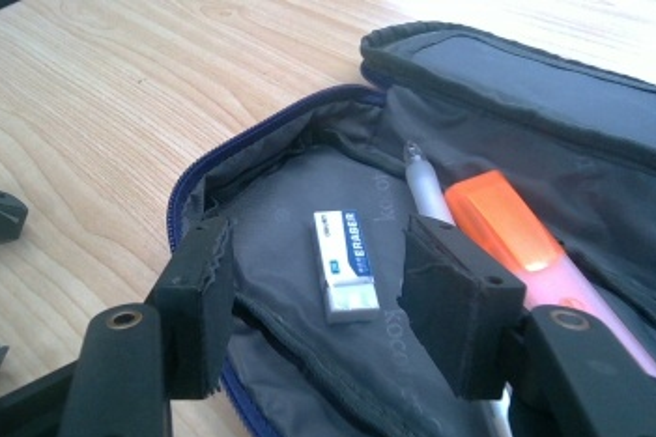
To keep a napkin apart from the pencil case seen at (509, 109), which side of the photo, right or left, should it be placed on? Left
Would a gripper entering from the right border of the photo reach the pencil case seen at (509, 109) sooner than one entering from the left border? Yes
